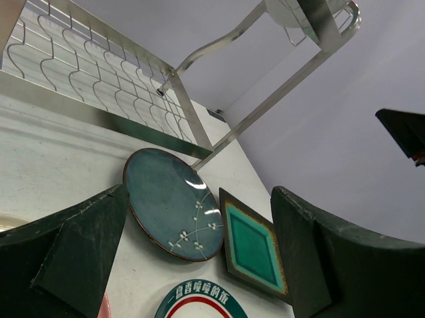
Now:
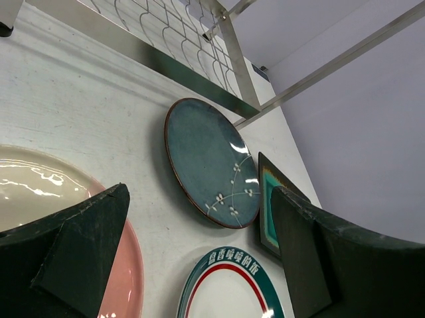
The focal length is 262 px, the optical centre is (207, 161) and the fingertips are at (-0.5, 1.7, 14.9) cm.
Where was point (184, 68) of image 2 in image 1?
[138, 125]
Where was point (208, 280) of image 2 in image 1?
[177, 315]
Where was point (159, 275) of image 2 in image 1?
[127, 316]
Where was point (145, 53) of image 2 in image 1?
[101, 117]
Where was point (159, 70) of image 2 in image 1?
[115, 129]
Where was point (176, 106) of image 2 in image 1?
[133, 156]
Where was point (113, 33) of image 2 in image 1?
[70, 105]
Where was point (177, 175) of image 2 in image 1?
[138, 219]
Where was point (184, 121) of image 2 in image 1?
[143, 169]
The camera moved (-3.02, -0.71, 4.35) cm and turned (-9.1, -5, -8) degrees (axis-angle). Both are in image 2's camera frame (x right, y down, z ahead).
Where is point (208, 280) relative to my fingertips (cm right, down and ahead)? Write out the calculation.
In image 1: (177, 315)
Lens distortion: small
With the camera's turn undone = (177, 315) rotated by (9.1, 5, 8) degrees = (185, 259)
Disparity in x = 185 - 208 = -23 px
Pixels from centre = 185 - 207 = -22 px
Depth = (focal length * move right - pixels from centre * move ahead) / disparity = (262 * (-3.02) - (-22) * 4.35) / (-23) = (-791.24 - (-95.7)) / (-23) = -695.54 / (-23) = 30.2 cm
Right of the camera: about 0.1 cm
Down from the camera: about 13.9 cm
From the fingertips = (right, down, depth) - fingertips = (0.1, 13.9, 30.2) - (-0.5, 1.7, 14.9) = (0.6, 12.2, 15.3) cm
Would the fingertips close on that exact spot? no
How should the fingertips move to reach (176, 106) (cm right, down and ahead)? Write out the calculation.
In image 1: (133, 156)
Lens distortion: small
With the camera's turn undone = (133, 156) rotated by (9.1, 5, 8) degrees = (160, 106)
Disparity in x = 160 - 176 = -16 px
Pixels from centre = 160 - 207 = -47 px
Depth = (focal length * move right - pixels from centre * move ahead) / disparity = (262 * (-3.02) - (-47) * 4.35) / (-16) = (-791.24 - (-204.45)) / (-16) = -586.79 / (-16) = 36.7 cm
Right of the camera = (x - centre x) * depth / focal length = (176 - 207) * 36.7 / 262 = -4.3 cm
Down from the camera = (y - centre y) * depth / focal length = (106 - 161) * 36.7 / 262 = -7.7 cm
From the fingertips = (right, down, depth) - fingertips = (-4.3, -7.7, 36.7) - (-0.5, 1.7, 14.9) = (-3.8, -9.4, 21.8) cm
Would the fingertips close on that exact spot? no
